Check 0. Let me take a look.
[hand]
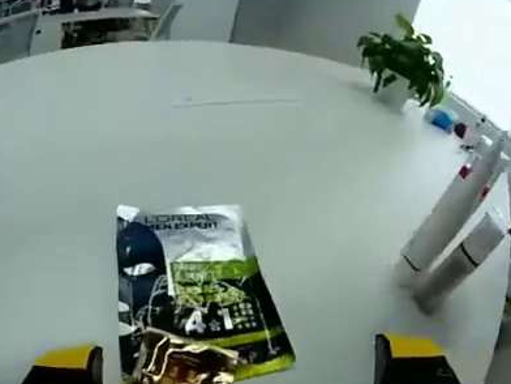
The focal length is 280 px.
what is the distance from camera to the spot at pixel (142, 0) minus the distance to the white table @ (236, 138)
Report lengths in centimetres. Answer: About 293.2 centimeters.
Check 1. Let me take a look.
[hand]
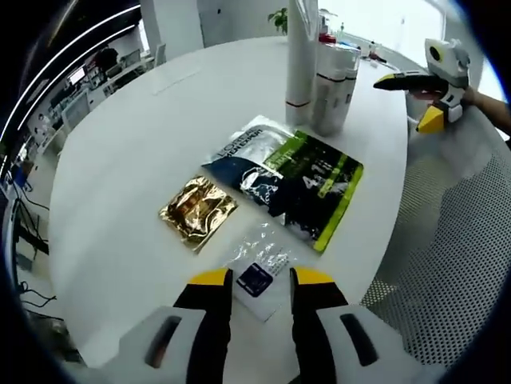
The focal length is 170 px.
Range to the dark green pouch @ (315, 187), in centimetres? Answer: About 16.3 centimeters.
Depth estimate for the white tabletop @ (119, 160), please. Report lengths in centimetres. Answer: About 21.3 centimeters.
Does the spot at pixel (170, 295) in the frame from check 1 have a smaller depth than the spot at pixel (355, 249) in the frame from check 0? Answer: Yes.
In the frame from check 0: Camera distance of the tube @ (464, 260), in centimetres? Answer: About 19.1 centimeters.
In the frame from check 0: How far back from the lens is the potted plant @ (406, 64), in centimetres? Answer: About 81.2 centimeters.
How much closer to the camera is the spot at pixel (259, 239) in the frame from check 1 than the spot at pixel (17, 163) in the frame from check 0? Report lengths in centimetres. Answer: 10.0 centimeters.
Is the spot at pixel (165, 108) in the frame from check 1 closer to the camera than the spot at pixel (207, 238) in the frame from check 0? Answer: No.
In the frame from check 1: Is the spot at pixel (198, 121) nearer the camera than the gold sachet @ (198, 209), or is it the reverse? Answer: The gold sachet @ (198, 209).
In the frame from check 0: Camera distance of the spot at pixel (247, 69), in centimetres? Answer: About 72.0 centimeters.
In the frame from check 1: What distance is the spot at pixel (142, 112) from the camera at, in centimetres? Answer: About 29.9 centimeters.
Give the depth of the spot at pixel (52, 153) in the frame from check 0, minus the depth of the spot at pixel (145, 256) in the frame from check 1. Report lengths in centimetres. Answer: 13.9 centimeters.
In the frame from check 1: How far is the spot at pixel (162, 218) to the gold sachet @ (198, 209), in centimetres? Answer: About 4.3 centimeters.
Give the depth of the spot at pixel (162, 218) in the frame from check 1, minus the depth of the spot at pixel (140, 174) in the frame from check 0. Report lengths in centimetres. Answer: -12.8 centimeters.
